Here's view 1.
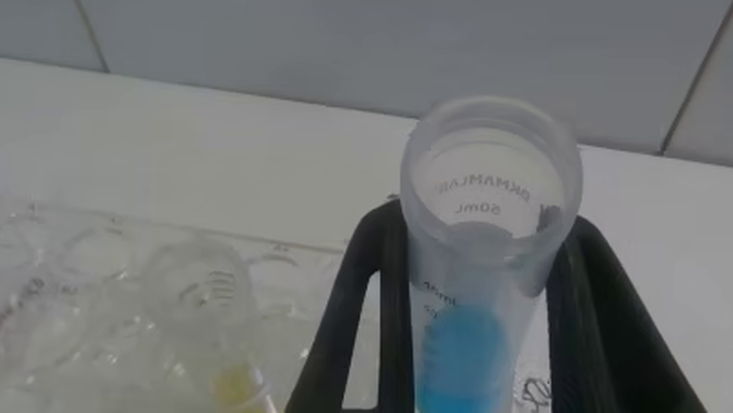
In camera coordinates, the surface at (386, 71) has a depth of 39.9 centimetres.
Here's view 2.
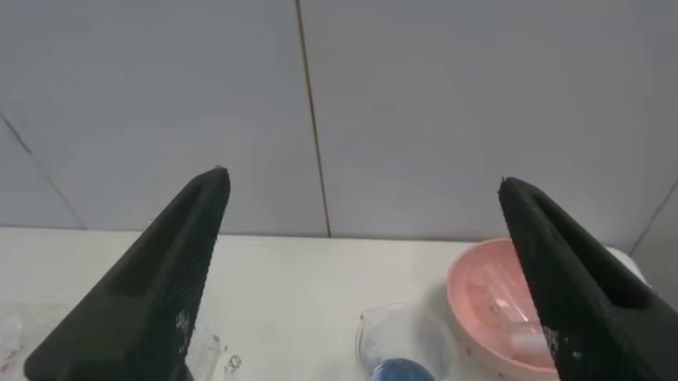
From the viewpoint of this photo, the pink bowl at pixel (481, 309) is 41.8 centimetres away.
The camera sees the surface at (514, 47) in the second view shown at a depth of 34.9 centimetres.
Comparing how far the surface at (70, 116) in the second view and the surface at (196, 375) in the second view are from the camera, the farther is the surface at (70, 116) in the second view.
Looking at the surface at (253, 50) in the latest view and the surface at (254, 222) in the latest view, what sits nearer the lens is the surface at (253, 50) in the latest view.
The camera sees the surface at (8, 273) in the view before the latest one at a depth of 33.9 centimetres.
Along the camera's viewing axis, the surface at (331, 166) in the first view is 38.8 centimetres out.
